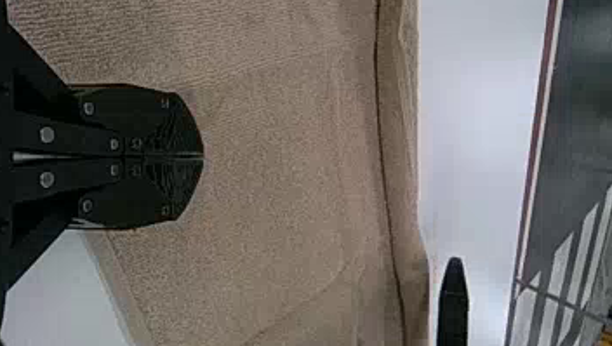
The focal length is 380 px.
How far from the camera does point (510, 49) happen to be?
43.6 cm

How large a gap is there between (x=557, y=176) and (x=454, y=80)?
374.8 cm

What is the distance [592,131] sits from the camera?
379.2cm

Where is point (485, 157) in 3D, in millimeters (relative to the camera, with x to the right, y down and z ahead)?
(233, -20, 471)

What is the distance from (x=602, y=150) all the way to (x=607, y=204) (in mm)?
1399

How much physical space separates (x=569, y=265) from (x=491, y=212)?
17.015 feet

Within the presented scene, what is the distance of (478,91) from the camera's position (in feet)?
1.376

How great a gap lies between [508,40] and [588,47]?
3569 millimetres

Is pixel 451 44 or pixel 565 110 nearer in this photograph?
pixel 451 44

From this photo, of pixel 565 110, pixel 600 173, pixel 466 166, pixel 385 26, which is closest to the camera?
pixel 385 26

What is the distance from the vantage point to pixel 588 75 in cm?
325.1

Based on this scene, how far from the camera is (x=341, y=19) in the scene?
0.279 metres

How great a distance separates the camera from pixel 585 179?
4.061 meters

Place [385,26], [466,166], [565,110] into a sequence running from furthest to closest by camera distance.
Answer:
1. [565,110]
2. [466,166]
3. [385,26]

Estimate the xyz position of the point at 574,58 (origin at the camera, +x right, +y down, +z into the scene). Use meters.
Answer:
(2.226, -0.949, 2.923)

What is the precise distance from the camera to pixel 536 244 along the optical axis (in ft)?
11.457

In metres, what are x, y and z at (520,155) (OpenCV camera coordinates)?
(0.317, -0.025, 0.535)

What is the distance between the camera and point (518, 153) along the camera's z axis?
1.738ft

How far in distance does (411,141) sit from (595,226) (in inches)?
243.81

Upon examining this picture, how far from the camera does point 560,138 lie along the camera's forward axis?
3202mm

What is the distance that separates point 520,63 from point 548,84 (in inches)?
108.27

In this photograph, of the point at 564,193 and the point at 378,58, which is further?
the point at 564,193

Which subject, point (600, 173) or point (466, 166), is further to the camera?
point (600, 173)
